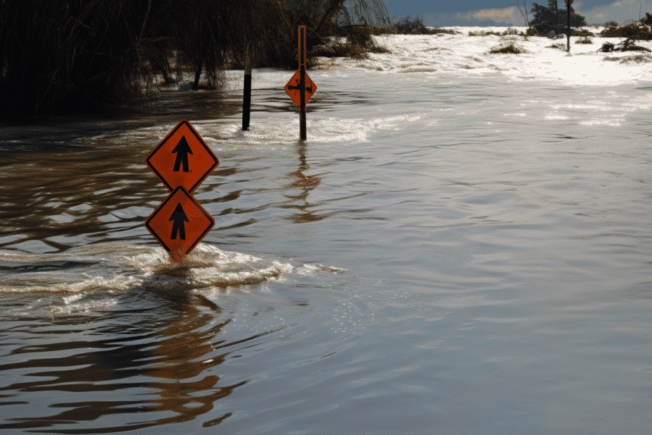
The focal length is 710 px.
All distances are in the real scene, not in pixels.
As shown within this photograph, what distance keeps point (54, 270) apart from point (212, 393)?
269cm

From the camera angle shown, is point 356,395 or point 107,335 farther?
point 107,335

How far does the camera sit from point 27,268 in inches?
230

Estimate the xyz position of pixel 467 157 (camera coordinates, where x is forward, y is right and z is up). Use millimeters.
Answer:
(11905, 2389, 1008)

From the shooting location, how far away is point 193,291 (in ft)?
17.7

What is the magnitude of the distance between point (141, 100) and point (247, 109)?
595cm

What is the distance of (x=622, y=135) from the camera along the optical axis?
13.9 m

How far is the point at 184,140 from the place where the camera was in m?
5.84

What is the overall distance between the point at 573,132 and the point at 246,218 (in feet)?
29.6

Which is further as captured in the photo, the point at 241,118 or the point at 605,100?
the point at 605,100

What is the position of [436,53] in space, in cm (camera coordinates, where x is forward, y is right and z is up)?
(3810, 599, 882)

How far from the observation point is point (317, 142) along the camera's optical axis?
13.7 meters

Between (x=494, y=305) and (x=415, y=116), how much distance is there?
13210 millimetres

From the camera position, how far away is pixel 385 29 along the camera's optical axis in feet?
123

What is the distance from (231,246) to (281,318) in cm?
199

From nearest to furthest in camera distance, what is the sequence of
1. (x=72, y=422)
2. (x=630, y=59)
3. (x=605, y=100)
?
(x=72, y=422) < (x=605, y=100) < (x=630, y=59)

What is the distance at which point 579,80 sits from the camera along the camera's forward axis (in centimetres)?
2829

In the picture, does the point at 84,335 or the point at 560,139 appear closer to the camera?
the point at 84,335

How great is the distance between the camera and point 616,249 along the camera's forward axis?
21.4 feet

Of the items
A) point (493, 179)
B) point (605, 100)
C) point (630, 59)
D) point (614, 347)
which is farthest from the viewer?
point (630, 59)

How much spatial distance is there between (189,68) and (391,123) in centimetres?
1083

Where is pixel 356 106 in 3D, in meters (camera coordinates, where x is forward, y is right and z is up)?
(19.91, 0.86, 3.12)

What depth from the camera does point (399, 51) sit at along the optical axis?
38.4m
